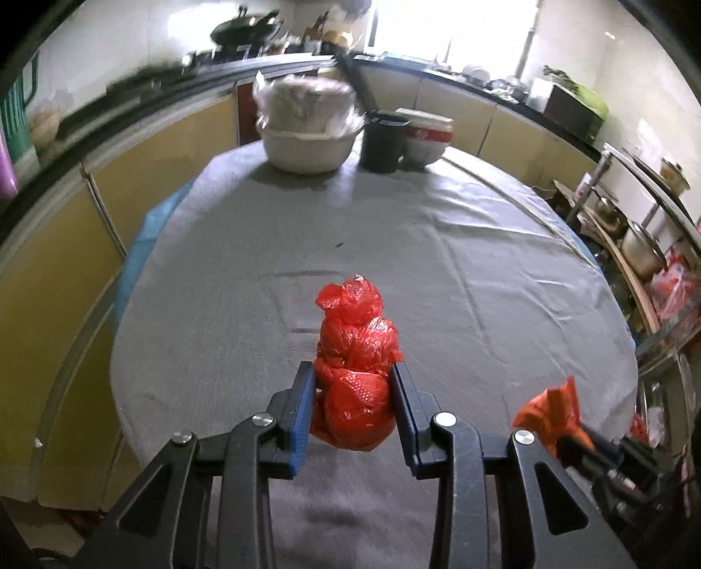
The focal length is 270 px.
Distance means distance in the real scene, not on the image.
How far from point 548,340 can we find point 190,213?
511 millimetres

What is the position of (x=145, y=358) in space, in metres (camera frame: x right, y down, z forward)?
(-0.195, 0.055, 0.199)

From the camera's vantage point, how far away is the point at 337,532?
14.6 cm

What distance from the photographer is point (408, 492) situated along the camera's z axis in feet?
0.558

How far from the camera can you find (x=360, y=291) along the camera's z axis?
0.445 feet

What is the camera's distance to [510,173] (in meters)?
1.256

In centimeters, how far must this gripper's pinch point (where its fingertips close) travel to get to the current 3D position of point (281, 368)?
11.0

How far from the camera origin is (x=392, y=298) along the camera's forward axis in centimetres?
27.9

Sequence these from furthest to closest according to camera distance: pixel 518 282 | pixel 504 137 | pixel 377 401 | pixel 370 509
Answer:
pixel 504 137 → pixel 518 282 → pixel 370 509 → pixel 377 401

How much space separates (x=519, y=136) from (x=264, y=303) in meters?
1.599

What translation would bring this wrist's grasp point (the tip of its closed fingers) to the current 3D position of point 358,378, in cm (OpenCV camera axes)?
(0.4, -0.2, -2.1)

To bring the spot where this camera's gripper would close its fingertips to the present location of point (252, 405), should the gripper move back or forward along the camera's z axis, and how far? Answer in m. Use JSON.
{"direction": "forward", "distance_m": 0.067}

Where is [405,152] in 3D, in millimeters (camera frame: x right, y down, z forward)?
(107, -281, 447)

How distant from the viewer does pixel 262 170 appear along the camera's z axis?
40.7 cm

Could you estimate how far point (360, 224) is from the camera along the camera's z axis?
0.345 meters

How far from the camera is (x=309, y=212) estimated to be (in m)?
0.349

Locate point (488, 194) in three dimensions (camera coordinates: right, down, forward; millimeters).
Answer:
(286, -219, 472)

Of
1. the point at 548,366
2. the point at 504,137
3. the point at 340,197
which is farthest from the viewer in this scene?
the point at 504,137

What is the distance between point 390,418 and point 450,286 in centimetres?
22.9

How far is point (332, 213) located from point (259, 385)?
244 millimetres

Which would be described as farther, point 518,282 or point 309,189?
point 309,189

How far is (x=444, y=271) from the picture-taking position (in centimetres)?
31.5

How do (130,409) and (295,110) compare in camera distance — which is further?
(295,110)

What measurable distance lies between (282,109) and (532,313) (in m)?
0.454

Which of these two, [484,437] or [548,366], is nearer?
[484,437]

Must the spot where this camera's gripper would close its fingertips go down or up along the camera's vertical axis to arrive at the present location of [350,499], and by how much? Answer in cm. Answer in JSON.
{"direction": "down", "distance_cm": 11.5}

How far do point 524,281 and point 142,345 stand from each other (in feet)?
1.567
